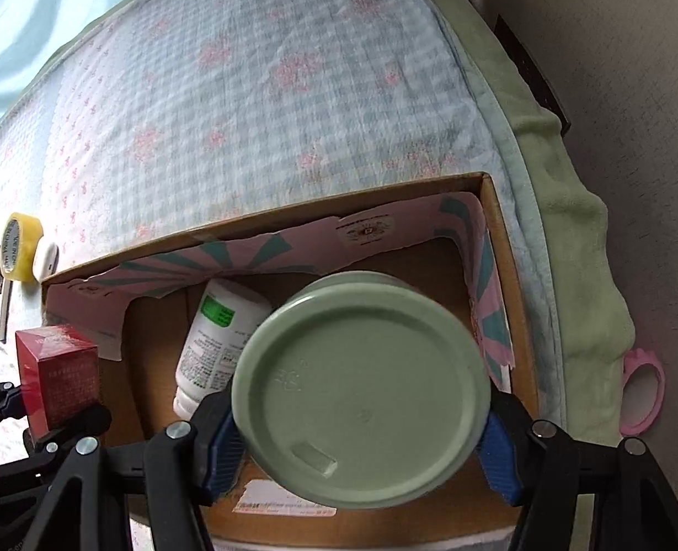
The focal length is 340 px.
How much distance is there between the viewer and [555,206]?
0.714 ft

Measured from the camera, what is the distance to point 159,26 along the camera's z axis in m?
0.322

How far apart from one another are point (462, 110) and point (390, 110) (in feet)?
0.189

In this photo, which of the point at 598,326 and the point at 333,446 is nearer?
the point at 333,446

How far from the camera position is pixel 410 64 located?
0.247 meters

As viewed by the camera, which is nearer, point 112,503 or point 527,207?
point 112,503

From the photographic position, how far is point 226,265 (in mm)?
207

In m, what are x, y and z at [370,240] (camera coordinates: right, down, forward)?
(0.018, -0.020, 0.195)

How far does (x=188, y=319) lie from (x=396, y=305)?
9.10 inches

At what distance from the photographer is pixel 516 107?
236 millimetres

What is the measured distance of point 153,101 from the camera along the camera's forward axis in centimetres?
30.2

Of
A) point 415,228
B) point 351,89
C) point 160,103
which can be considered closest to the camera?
point 415,228

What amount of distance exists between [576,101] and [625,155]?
115mm

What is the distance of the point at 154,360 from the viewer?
26.4 centimetres

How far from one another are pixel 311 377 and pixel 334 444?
0.021 meters

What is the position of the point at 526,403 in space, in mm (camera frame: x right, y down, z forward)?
(79, 55, 120)

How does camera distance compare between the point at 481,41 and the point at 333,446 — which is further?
the point at 481,41

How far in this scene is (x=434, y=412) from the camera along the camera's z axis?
0.080 m

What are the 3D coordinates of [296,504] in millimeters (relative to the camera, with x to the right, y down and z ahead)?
(-27, 133, 164)

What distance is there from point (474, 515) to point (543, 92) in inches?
21.94

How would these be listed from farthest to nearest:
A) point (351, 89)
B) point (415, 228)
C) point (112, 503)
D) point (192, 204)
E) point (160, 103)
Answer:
point (160, 103) → point (192, 204) → point (351, 89) → point (415, 228) → point (112, 503)

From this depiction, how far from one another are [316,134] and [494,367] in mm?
212

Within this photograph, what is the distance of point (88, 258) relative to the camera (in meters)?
0.299
